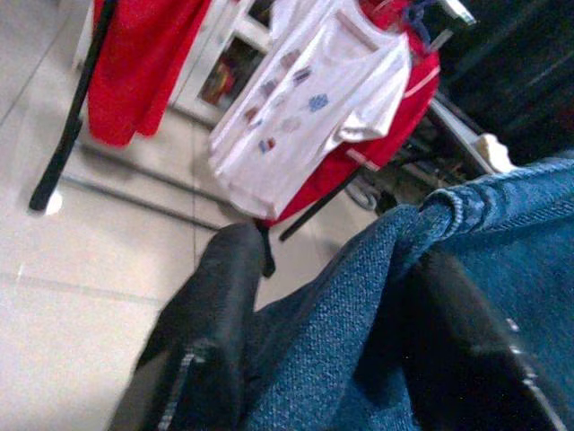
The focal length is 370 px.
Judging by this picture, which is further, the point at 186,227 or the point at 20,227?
the point at 186,227

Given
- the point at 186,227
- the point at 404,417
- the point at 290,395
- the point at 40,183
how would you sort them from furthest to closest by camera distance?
the point at 186,227 → the point at 40,183 → the point at 404,417 → the point at 290,395

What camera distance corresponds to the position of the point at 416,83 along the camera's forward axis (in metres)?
0.825

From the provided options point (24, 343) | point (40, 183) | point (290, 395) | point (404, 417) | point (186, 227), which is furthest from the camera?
point (186, 227)

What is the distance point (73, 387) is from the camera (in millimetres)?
665

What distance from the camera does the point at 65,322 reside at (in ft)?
2.364

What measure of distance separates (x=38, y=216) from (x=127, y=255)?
0.206 metres

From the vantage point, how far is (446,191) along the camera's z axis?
0.297 ft

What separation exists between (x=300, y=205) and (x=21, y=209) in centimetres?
67.0

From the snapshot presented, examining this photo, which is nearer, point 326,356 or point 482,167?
point 326,356

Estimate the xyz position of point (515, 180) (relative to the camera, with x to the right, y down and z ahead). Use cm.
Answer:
(6.1, -1.0, 9.6)

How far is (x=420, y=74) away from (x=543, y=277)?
0.825 metres

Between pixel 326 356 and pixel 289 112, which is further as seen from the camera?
pixel 289 112

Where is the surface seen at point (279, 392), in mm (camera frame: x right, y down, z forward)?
(-1, 29, 61)

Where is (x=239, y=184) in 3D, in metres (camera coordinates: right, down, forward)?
(-0.136, -0.093, 1.022)

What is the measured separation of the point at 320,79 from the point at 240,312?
879 millimetres

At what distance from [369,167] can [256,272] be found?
86.9cm

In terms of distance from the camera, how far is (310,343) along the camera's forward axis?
6.6 cm

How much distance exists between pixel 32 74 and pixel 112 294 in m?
0.697

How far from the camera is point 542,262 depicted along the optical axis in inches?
4.23

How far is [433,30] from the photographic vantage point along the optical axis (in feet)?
2.885

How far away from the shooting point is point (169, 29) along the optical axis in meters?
0.693

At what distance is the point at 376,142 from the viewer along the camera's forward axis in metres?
0.874
